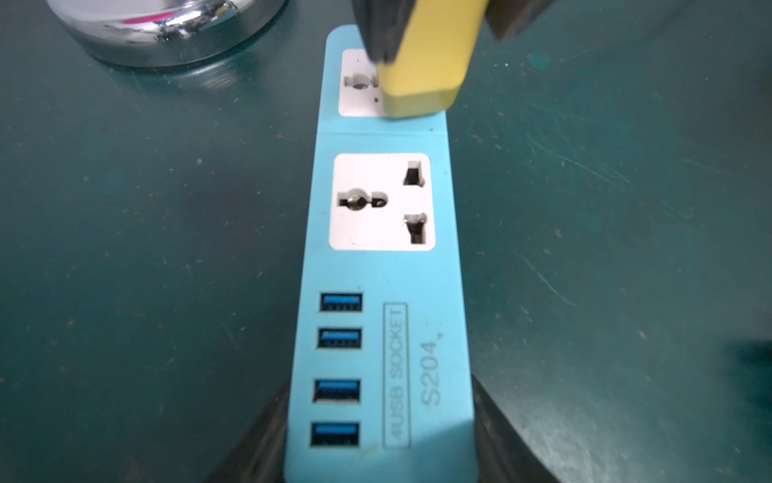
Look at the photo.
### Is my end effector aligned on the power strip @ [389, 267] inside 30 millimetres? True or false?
false

